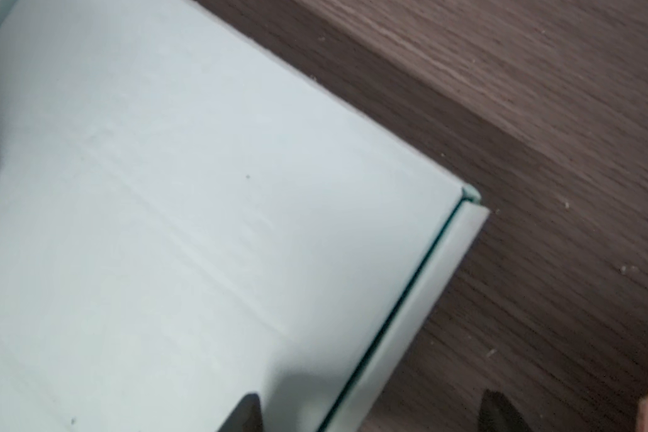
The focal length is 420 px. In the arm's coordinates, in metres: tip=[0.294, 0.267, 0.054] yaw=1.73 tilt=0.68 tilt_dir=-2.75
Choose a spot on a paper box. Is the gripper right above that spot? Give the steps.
Paper box: pixel (207, 243)
Where the gripper would land: (372, 411)
Gap right in the picture ≈ -0.042 m
Gap up in the picture ≈ 0.036 m
Picture right, in the arm's axes = (cos(yaw), sin(yaw)) = (cos(1.73), sin(1.73)) = (-0.159, 0.987)
Picture up, in the arm's axes = (-sin(yaw), cos(yaw)) = (-0.987, -0.159)
Move = gap right × picture right + gap up × picture up = -0.042 × (-0.159, 0.987) + 0.036 × (-0.987, -0.159) = (-0.029, -0.047) m
New position = tip + move = (0.294, 0.267) + (-0.029, -0.047) = (0.265, 0.220) m
Distance to move = √((-0.029)² + (-0.047)²) = 0.055 m
Lined up (within 0.02 m)? 0.055 ≥ 0.02, so no
